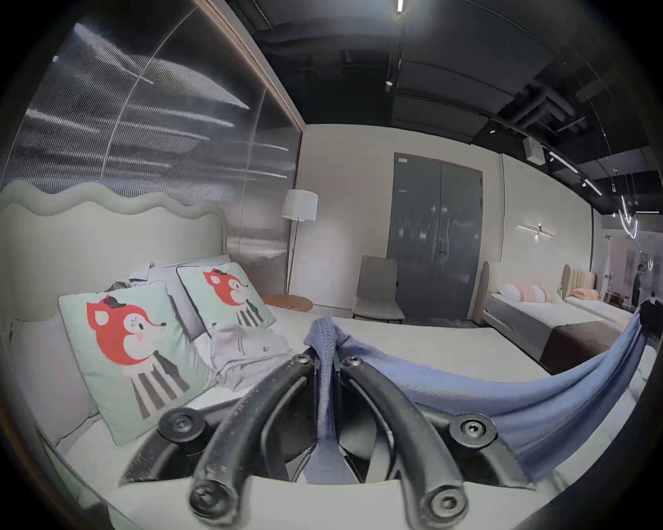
does the spot at pixel (255, 344) exceed 1 meter in distance from the camera
Answer: No.
So how far away from us is the spot at pixel (482, 283) in this picture? A rough figure will do.
Answer: 2.3 meters.
In the actual world, the spot at pixel (405, 288) is how far from the spot at pixel (272, 280)? A rough figure will do.
Answer: 1.8 meters.
